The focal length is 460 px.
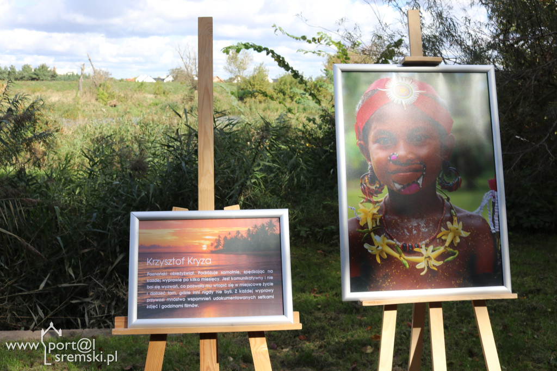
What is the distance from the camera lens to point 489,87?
96.6 inches

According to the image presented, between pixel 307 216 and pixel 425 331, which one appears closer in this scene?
pixel 425 331

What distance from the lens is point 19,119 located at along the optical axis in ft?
12.1

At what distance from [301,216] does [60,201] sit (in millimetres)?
2696

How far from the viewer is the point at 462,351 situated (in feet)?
10.6

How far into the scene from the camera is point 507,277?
7.73ft

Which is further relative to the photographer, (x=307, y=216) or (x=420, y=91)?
(x=307, y=216)

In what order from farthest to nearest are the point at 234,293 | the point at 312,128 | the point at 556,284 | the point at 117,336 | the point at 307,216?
the point at 312,128, the point at 307,216, the point at 556,284, the point at 117,336, the point at 234,293

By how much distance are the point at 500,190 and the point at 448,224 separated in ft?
1.11

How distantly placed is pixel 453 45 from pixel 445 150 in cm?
301

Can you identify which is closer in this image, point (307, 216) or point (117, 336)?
point (117, 336)

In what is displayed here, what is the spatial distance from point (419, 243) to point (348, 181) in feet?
1.57

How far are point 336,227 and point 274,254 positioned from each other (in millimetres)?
3487

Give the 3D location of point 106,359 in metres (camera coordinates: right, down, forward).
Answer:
(-1.14, 1.16, 3.07)

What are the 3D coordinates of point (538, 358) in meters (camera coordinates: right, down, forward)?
(1.73, 1.15, 3.07)

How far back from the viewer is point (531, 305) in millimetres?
3852

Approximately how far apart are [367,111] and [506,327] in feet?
7.47

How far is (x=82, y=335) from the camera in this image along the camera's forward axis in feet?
11.0

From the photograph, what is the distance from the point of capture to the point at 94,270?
3820mm

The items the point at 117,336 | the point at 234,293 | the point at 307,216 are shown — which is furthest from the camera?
the point at 307,216

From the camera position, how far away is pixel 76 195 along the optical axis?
14.6 feet

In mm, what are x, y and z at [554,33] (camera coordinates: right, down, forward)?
(2624, -1440, 4391)

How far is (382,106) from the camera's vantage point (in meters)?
2.37
